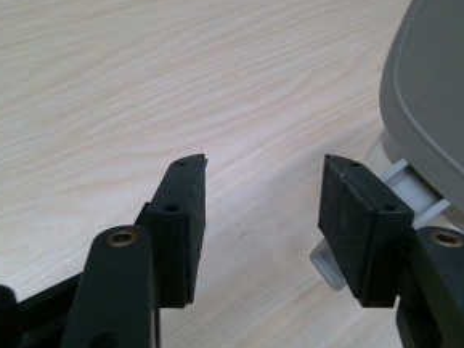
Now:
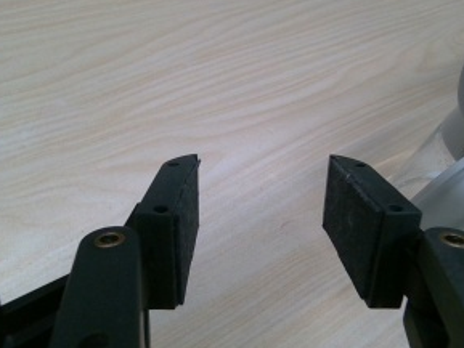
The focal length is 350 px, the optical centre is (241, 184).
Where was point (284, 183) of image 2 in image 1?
[243, 193]
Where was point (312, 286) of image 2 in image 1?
[270, 295]
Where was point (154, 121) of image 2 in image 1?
[113, 138]
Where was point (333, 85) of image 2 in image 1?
[292, 91]
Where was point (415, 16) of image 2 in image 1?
[375, 16]
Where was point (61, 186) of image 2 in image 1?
[18, 211]
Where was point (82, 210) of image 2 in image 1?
[40, 234]
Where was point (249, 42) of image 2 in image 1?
[209, 52]
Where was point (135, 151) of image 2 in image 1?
[93, 170]
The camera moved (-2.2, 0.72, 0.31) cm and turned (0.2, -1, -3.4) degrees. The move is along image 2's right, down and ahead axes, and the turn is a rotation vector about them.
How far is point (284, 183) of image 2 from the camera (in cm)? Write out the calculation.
Match in image 1: (243, 193)
Lens distortion: small
Without the rotation = (243, 193) rotated by (-0.2, 1, 3.4) degrees = (249, 195)
Disparity in x = 249 - 284 = -35 px
Pixels from centre = 249 - 241 = 8 px
Depth = (focal length × move right - pixels from centre × move ahead) / disparity = (350 × (-2.2) - 8 × 0.31) / (-35) = (-770 - 2.48) / (-35) = -772.48 / (-35) = 22.1 cm
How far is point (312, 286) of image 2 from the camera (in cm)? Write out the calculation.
Match in image 1: (270, 295)
Lens distortion: small
Without the rotation = (270, 295) rotated by (-0.2, 1, 3.4) degrees = (269, 298)
Disparity in x = 269 - 312 = -43 px
Pixels from centre = 269 - 241 = 28 px
Depth = (focal length × move right - pixels from centre × move ahead) / disparity = (350 × (-2.2) - 28 × 0.31) / (-43) = (-770 - 8.68) / (-43) = -778.68 / (-43) = 18.1 cm
